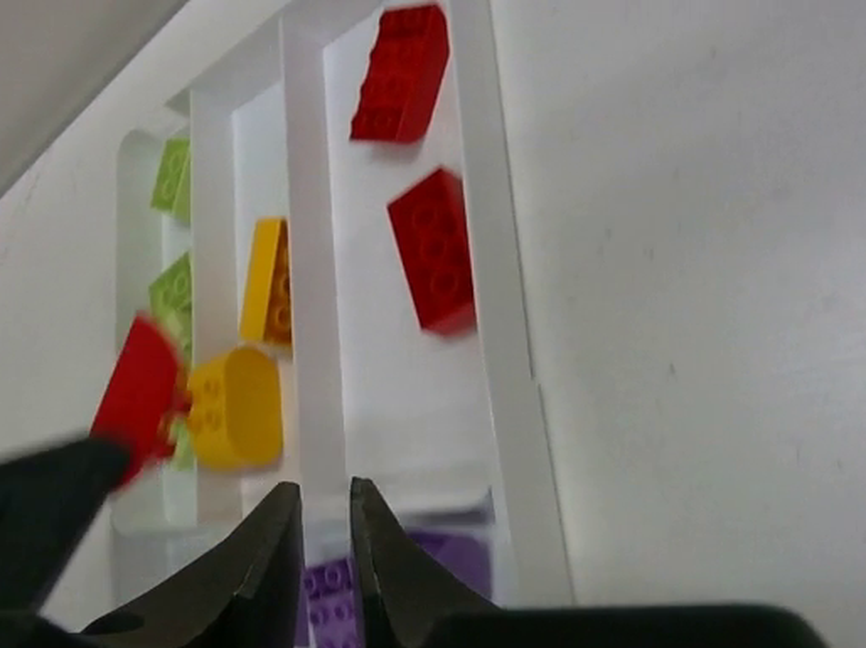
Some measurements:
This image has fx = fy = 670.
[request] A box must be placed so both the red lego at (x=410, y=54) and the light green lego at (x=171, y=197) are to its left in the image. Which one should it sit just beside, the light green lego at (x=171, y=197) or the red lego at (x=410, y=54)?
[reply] The red lego
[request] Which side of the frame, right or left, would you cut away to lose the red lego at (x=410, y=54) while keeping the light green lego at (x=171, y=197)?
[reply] Right
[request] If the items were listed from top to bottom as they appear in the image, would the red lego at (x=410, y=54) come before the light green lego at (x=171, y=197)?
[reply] Yes
